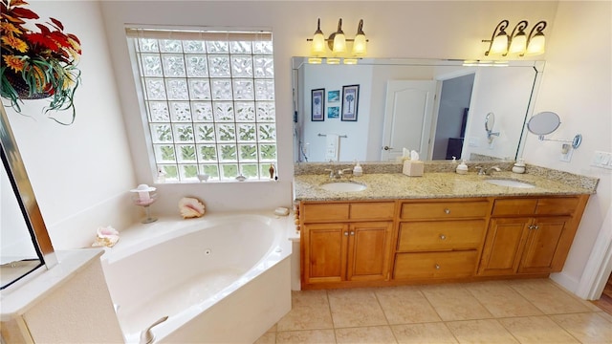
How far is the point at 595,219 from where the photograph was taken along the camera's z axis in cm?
162

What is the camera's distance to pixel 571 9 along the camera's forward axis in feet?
5.62

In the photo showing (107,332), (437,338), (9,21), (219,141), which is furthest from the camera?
(219,141)

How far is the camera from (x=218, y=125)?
2012 mm

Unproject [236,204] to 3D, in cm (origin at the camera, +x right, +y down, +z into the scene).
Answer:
(-65, 30, 212)

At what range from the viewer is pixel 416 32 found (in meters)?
1.83

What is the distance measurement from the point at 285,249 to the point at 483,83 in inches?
87.0

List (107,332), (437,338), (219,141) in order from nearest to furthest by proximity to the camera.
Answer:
(107,332), (437,338), (219,141)

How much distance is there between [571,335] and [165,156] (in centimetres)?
324

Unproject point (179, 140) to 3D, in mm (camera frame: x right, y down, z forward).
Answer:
(-1140, -280, 2021)

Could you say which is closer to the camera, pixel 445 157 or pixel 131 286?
pixel 131 286

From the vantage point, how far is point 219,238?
1938 mm

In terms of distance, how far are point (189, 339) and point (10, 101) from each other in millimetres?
1435

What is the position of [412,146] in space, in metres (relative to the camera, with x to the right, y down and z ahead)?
(0.99, -0.23, 2.08)

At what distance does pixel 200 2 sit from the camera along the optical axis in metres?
1.67

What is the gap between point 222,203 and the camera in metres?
2.10

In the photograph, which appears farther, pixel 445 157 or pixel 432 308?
pixel 445 157

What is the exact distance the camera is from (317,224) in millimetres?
1576

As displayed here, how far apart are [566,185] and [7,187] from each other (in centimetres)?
297

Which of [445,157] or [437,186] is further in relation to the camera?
[445,157]

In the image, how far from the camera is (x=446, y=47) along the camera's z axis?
6.19ft

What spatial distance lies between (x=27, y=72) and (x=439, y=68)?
2.54m

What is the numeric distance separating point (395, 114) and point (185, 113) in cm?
185
